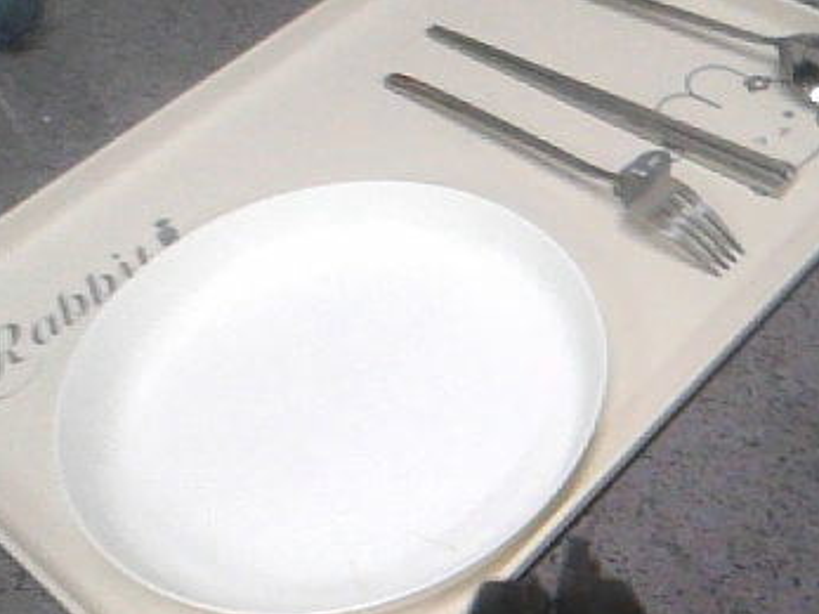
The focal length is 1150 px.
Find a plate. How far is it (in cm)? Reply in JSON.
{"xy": [338, 393], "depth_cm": 40.3}
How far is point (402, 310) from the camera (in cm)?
42.3
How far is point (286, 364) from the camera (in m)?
0.412
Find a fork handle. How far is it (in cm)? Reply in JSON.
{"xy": [402, 83], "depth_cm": 51.2}
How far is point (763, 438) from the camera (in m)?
0.382
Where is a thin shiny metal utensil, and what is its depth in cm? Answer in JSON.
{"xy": [659, 201], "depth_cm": 45.1}
